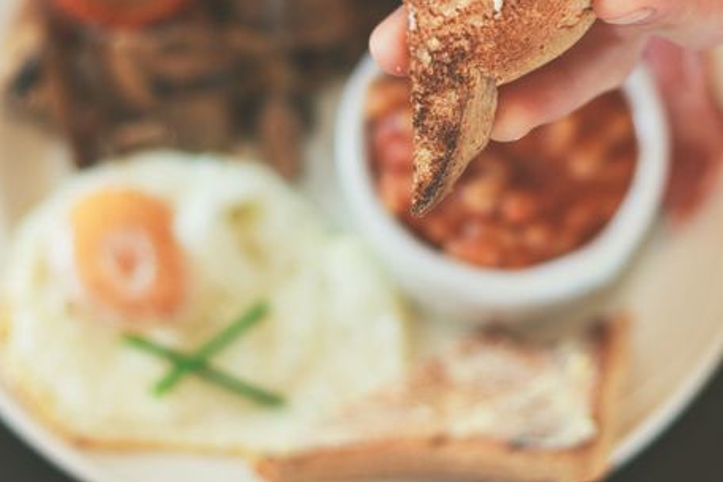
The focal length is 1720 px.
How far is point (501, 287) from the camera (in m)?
0.51
